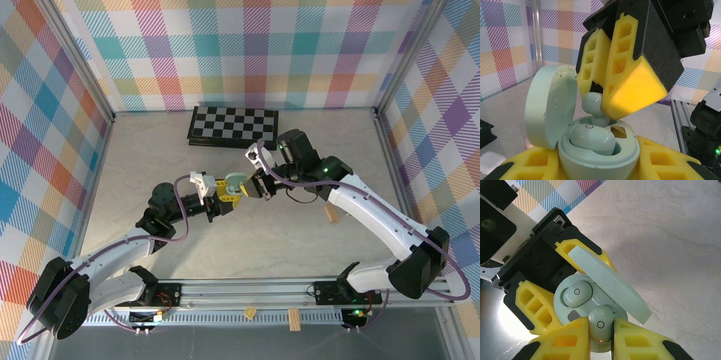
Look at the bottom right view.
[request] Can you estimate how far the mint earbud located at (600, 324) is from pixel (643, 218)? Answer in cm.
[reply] 42.0 cm
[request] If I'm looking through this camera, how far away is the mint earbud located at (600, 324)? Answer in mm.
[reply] 80 mm
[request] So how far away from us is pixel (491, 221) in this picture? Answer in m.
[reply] 0.093 m
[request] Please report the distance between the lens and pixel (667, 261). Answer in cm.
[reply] 35.4 cm
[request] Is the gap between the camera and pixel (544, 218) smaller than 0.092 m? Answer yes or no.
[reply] No
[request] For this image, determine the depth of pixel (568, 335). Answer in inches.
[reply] 2.7 in
